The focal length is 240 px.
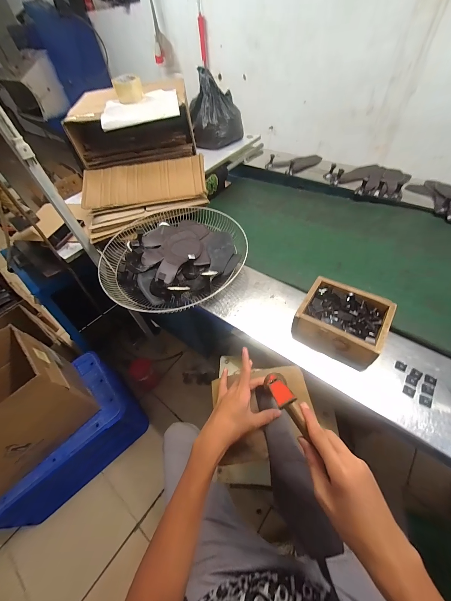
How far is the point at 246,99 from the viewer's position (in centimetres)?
179.1

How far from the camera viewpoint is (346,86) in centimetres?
140.8

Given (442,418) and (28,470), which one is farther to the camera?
(28,470)

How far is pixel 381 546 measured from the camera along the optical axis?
0.24 metres

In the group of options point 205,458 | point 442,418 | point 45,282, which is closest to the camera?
point 205,458

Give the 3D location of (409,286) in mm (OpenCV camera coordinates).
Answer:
(508, -38, 653)

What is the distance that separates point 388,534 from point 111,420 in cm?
102.7

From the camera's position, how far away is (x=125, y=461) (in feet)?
3.76

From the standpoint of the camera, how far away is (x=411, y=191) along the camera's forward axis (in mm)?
876

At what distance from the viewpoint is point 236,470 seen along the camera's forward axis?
1.724ft

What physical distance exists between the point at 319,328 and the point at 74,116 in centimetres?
109.9

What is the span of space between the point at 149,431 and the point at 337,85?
2.25m

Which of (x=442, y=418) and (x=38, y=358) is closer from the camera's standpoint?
(x=442, y=418)

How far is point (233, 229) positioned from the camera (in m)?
0.78

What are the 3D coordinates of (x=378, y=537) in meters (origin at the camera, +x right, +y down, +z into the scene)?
(0.160, 0.249, 0.249)

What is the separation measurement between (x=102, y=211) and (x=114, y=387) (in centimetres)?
77.0

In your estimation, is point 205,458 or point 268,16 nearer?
point 205,458

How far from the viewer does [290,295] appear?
2.110 feet

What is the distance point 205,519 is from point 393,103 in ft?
6.67

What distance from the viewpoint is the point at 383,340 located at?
47.8cm

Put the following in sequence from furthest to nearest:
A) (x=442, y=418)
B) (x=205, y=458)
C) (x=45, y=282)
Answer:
(x=45, y=282) → (x=442, y=418) → (x=205, y=458)

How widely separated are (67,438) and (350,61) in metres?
2.33

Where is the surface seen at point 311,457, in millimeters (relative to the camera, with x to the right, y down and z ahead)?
(110, 200, 302)
